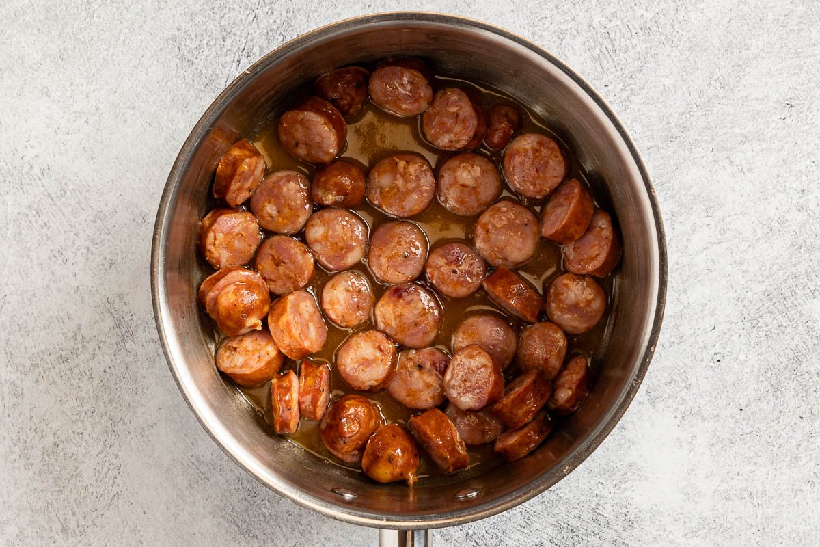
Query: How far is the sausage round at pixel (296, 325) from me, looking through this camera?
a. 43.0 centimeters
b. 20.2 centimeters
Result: a
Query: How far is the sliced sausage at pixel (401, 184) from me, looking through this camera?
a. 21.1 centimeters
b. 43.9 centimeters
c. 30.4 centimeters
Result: b
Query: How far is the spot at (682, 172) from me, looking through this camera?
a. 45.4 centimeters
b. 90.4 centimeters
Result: a
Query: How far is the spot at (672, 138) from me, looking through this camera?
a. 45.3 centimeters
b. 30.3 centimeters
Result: a
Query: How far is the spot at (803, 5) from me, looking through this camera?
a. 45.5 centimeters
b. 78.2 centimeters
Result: a
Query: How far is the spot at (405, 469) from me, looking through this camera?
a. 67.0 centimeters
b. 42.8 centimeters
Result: b
